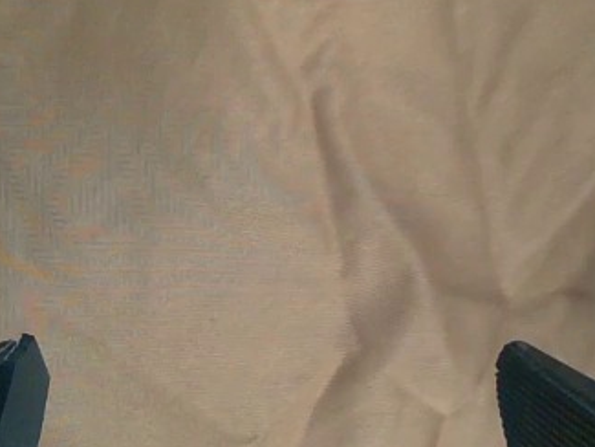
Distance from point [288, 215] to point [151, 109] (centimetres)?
about 5.7 centimetres

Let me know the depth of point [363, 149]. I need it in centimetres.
about 25.3 centimetres

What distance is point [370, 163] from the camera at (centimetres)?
about 25.6 centimetres

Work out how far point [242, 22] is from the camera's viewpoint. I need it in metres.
about 0.223 metres

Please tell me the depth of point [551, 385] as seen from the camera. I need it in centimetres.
about 11.9 centimetres

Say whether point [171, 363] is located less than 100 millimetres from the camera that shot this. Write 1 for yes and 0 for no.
0

